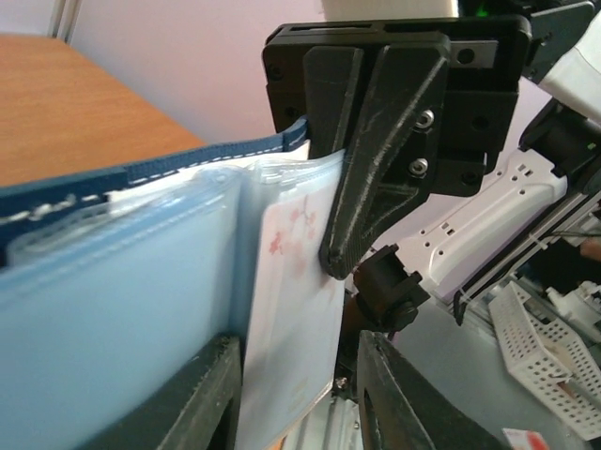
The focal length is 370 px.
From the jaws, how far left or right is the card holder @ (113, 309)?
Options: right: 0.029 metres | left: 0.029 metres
left: 0.029 metres
